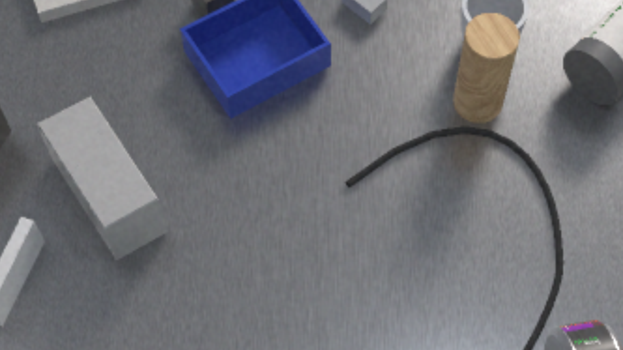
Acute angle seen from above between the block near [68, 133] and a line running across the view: 58°
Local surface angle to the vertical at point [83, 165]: 90°
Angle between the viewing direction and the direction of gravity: 28°
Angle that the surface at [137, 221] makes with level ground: 89°
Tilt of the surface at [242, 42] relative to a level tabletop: 0°
